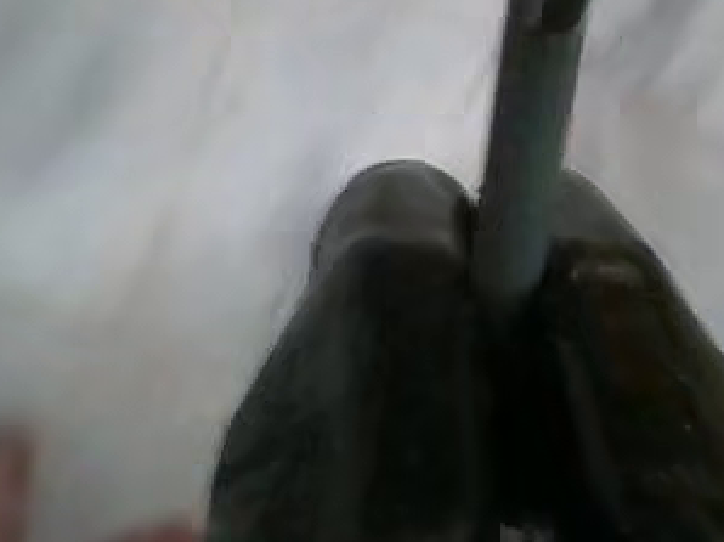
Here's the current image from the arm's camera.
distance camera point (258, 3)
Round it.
68 cm.
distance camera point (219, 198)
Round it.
74 cm.
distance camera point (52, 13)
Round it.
66 cm.
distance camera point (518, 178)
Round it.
7 cm.
